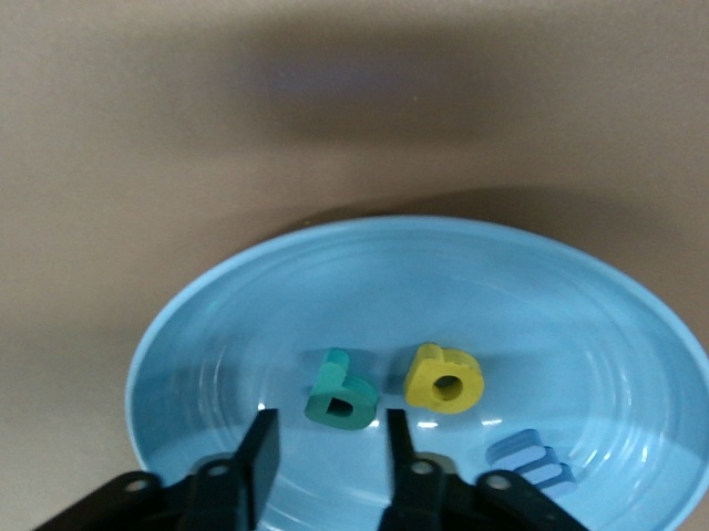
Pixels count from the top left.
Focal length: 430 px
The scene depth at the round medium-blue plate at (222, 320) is 14 cm.
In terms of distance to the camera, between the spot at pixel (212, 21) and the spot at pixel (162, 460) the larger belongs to the spot at pixel (162, 460).
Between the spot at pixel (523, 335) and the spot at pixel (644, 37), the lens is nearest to the spot at pixel (644, 37).
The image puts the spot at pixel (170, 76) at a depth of 11 cm.
